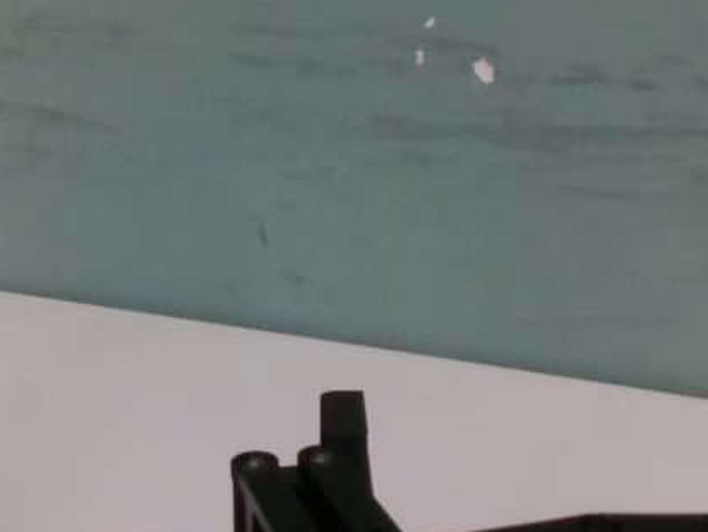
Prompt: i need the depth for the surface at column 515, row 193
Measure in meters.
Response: Depth: 0.412 meters.

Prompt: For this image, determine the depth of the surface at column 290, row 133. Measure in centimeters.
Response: Close to 44.6 centimeters.

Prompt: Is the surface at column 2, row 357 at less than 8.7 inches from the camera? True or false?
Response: false

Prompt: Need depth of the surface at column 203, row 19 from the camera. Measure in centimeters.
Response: Looks like 44.5 centimeters.

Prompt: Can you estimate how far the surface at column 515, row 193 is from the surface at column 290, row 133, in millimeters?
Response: Looks like 101 millimeters.

